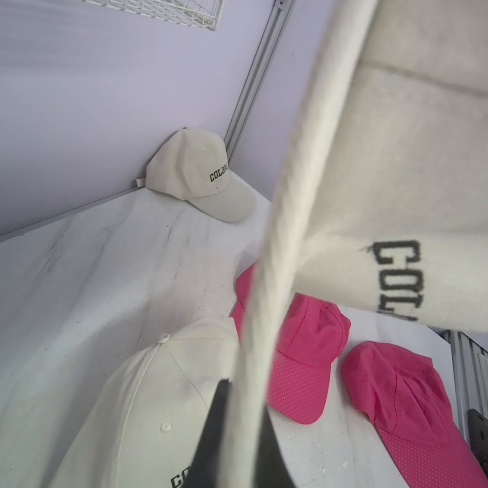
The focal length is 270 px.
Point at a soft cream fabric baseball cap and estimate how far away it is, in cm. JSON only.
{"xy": [189, 173], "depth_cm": 56.8}
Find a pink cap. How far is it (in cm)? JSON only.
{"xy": [393, 380], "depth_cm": 43.0}
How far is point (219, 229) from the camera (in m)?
0.57
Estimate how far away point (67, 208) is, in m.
0.46
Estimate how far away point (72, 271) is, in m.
0.38
